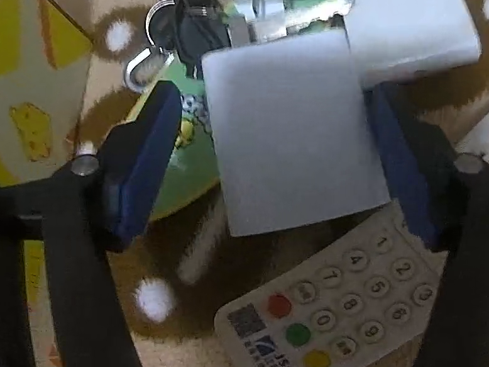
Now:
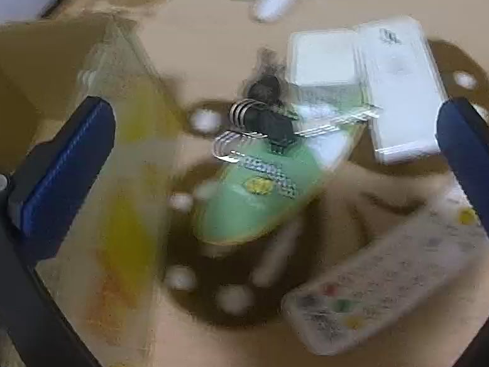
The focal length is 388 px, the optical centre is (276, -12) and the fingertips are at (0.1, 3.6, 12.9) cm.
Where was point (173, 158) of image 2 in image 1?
[74, 94]
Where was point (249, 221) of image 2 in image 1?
[164, 186]
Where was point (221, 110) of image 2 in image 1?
[135, 19]
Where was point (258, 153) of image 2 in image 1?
[177, 80]
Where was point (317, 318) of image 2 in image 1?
[261, 351]
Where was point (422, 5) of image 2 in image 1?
out of view
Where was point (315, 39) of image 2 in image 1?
out of view
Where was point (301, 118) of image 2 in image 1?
[238, 23]
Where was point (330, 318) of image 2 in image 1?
[280, 352]
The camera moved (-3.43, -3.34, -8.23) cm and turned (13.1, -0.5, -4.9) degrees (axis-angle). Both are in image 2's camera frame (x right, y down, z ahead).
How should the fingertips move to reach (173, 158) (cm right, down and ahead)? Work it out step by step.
In image 1: (74, 94)
Lens distortion: too large to triangulate
Estimated depth ≈ 23.0 cm
Right of the camera ≈ -6.7 cm
Down from the camera ≈ 11.1 cm
From the fingertips = (right, down, depth) - fingertips = (-6.7, 11.1, 23.0) - (0.1, 3.6, 12.9) = (-6.8, 7.5, 10.1) cm
Between the fingers? no
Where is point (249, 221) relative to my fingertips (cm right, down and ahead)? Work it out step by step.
In image 1: (164, 186)
Lens distortion: too large to triangulate
Estimated depth ≈ 19.6 cm
Right of the camera ≈ -1.6 cm
Down from the camera ≈ 13.5 cm
From the fingertips = (right, down, depth) - fingertips = (-1.6, 13.5, 19.6) - (0.1, 3.6, 12.9) = (-1.7, 9.9, 6.7) cm
Between the fingers? no
